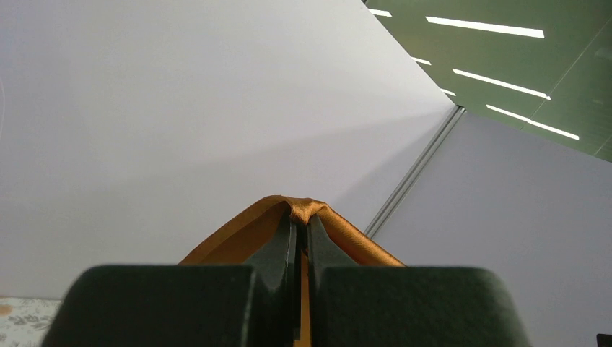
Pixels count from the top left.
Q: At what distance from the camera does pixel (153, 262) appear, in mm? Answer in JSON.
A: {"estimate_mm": 758}
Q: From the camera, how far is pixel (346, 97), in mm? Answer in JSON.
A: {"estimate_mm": 792}
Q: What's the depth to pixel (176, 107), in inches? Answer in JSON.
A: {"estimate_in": 23.9}
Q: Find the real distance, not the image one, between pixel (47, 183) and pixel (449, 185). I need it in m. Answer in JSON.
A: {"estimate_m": 1.047}
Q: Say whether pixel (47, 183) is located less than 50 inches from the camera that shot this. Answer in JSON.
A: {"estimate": true}
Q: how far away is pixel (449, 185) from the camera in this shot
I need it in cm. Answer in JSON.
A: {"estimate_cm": 101.2}
